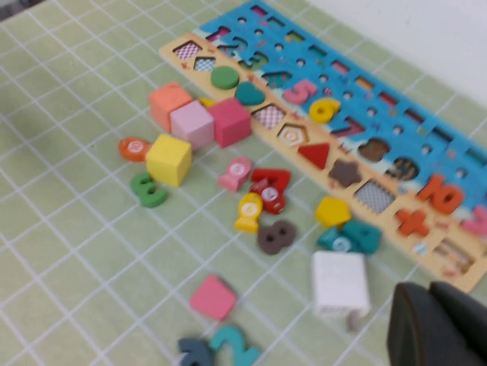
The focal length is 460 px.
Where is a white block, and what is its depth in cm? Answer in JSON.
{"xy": [340, 284], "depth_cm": 40.4}
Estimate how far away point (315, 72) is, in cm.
58.6
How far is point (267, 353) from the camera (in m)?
0.395
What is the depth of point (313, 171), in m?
0.499
